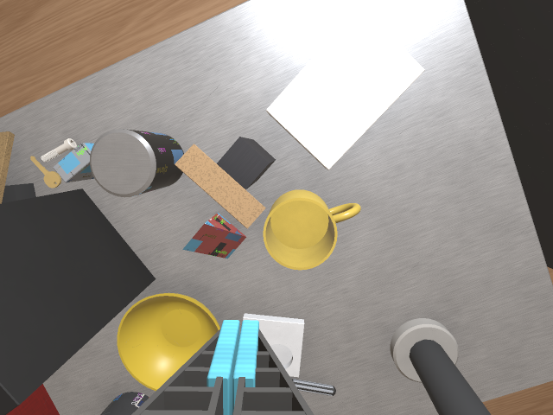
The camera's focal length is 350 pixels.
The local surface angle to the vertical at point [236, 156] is 90 degrees.
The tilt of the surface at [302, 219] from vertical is 90 degrees.
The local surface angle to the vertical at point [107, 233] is 0 degrees.
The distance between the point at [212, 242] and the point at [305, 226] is 128 mm.
